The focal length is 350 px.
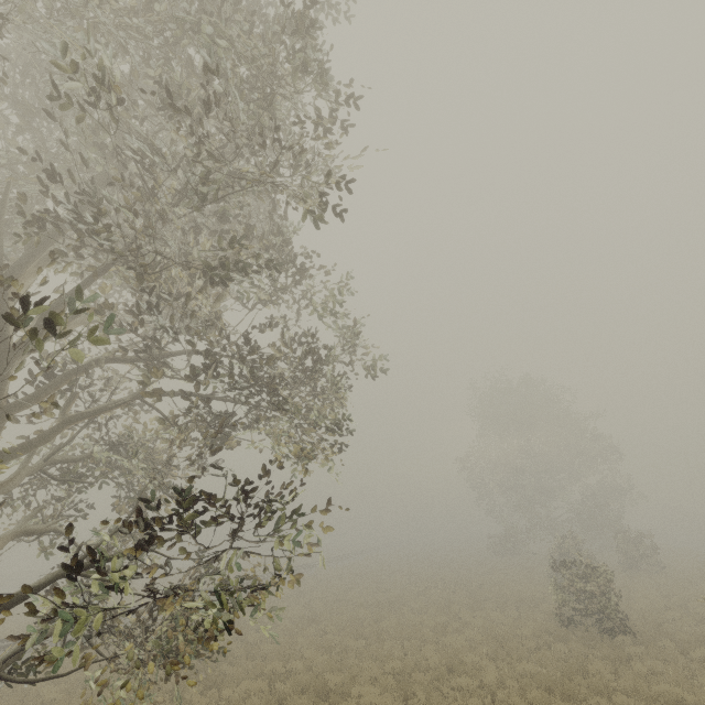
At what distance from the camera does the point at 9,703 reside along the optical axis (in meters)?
11.5

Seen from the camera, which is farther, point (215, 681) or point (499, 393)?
point (499, 393)

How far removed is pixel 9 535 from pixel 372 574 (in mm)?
30649

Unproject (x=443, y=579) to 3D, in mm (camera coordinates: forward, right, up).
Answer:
(26297, 6780, -16970)

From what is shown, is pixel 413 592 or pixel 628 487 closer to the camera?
pixel 413 592

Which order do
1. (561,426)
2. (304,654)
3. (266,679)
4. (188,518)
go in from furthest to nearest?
(561,426), (304,654), (266,679), (188,518)

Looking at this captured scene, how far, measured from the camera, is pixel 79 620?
4.00 metres

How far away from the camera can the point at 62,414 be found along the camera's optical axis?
24.1 ft

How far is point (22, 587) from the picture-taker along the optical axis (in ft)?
12.7

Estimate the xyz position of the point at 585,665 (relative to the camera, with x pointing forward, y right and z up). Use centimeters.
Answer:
(1169, 772, -1039)

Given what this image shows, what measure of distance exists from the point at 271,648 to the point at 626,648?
1337 cm

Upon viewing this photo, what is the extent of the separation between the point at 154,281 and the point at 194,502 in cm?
487

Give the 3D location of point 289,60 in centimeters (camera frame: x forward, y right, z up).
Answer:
(581, -104, 482)

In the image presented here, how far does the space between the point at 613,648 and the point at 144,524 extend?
16729mm

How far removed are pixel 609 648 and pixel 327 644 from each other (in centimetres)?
1038

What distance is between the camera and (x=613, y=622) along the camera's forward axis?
13.5 metres

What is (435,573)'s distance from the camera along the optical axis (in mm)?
29797

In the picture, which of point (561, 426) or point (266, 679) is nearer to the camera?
point (266, 679)

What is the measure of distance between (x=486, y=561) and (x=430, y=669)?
27.2 meters

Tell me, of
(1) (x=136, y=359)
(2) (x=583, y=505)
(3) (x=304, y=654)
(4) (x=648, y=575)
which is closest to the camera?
(1) (x=136, y=359)
